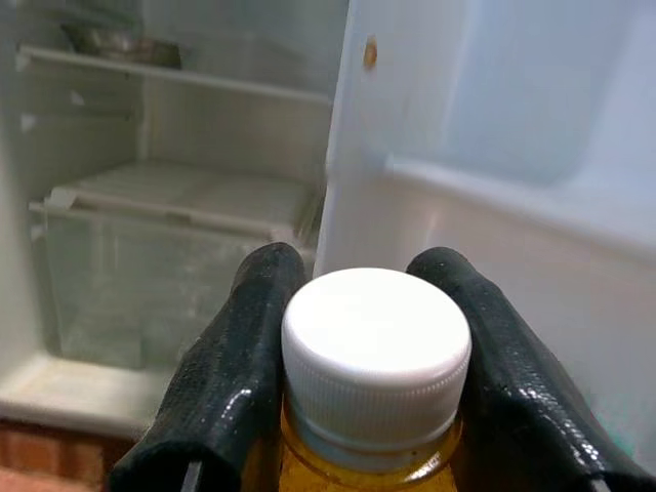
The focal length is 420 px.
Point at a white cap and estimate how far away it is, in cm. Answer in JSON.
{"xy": [376, 342], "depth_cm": 6.0}
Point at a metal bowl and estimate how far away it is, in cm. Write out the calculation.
Location: (96, 41)
Endpoints: (69, 38), (180, 53)
Size in pixels = sqrt((180 - 69)**2 + (53 - 38)**2) = 112 px
True size ~ 13.3 cm
Depth = focal length * true size / size in pixels = 420 * 13.3 / 112 = 49.9 cm
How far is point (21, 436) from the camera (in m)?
0.53
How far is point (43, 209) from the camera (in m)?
0.50
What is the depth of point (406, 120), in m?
0.25
